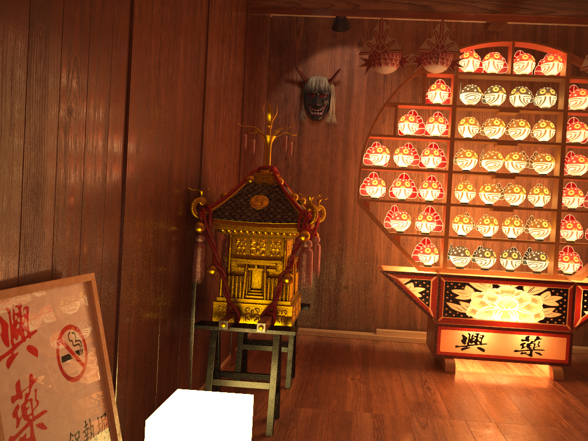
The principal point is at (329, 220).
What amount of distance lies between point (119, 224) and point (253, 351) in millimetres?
2020

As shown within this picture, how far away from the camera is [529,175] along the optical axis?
3.38 metres

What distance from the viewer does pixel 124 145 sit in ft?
5.51

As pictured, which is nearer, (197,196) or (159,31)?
(159,31)

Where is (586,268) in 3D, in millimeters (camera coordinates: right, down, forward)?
(1724, 322, 3405)

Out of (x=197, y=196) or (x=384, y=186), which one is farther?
(x=384, y=186)

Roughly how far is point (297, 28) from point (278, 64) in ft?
1.05

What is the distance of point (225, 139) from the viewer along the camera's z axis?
2.92 m

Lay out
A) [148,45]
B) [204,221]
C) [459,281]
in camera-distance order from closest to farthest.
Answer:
[148,45]
[204,221]
[459,281]

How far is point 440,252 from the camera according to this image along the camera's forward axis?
159 inches

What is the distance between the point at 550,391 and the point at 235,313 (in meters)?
1.93

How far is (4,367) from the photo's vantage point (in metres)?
1.06

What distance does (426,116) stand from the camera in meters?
4.03

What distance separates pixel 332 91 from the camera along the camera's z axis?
13.2 ft

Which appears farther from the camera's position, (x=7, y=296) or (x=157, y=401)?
(x=157, y=401)

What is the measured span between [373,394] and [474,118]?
6.25 feet

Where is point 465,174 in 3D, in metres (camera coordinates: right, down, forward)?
(0.92, -0.31, 3.43)

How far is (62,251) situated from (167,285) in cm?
81

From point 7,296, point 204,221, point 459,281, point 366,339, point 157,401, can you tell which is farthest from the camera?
point 366,339

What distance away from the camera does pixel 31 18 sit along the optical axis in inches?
46.4

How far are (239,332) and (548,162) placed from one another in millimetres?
2264

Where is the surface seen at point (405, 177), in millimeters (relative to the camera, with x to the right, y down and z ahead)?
(528, -299, 3546)

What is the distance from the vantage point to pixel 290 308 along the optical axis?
2.41 m
